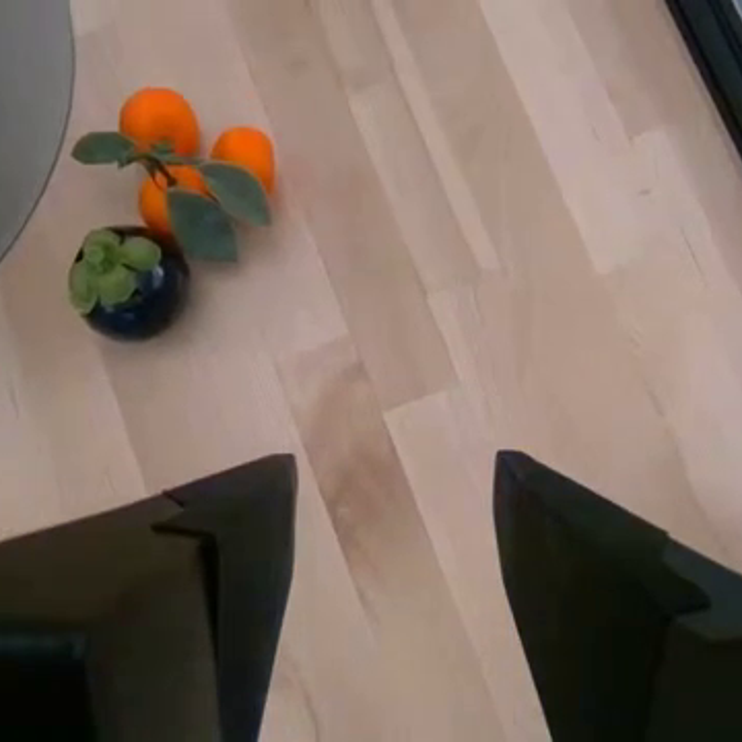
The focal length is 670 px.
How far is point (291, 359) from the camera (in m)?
0.379
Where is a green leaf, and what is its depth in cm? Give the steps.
Pixel: (198, 219)
Endpoints: (201, 196), (201, 256)
Size in the image = 256 - 196 = 60 px
True size ≈ 3.2 cm
Depth = focal length * true size / size in the image = 670 * 3.2 / 60 = 35.7 cm
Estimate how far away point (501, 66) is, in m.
0.386
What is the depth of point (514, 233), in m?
0.376
